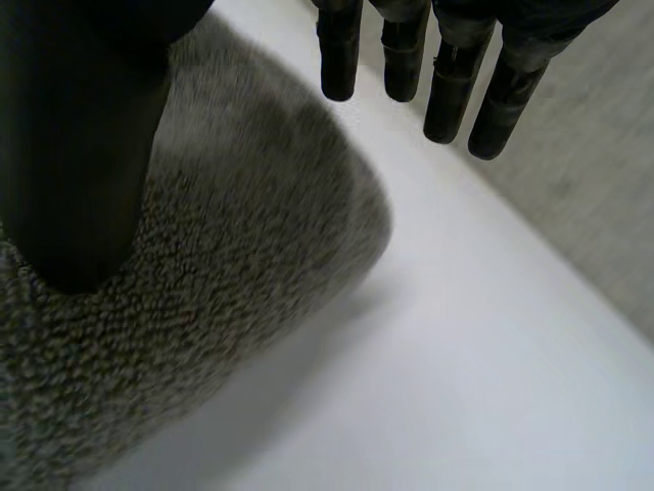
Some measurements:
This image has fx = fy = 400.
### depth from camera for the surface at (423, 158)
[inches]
22.2 in

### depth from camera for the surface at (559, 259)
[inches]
22.8 in

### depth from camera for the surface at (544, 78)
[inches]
22.3 in

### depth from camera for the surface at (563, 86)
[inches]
21.9 in

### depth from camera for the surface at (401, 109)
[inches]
25.8 in

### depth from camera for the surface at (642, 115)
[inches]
20.1 in

